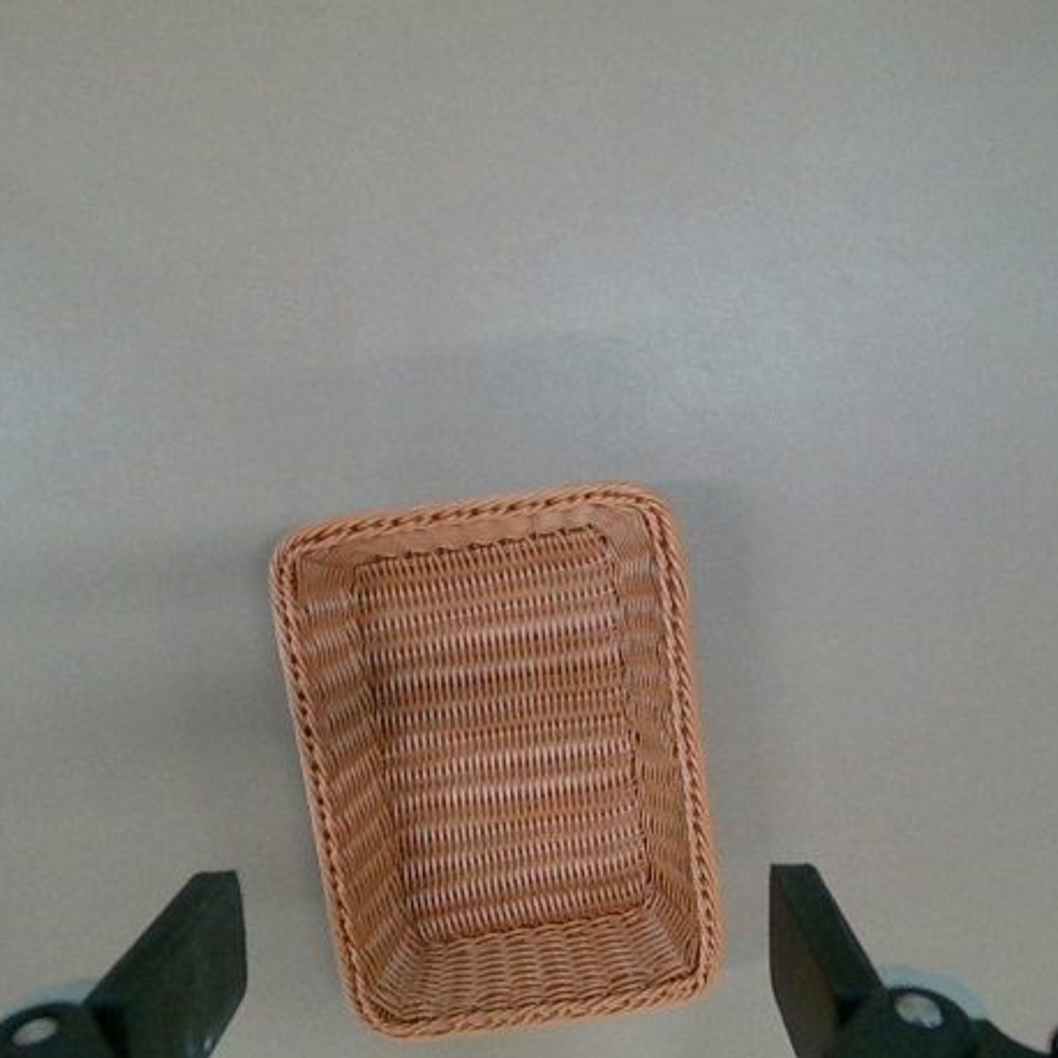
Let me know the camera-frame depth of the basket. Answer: 23.2 inches.
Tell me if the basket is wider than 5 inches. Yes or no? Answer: Yes.
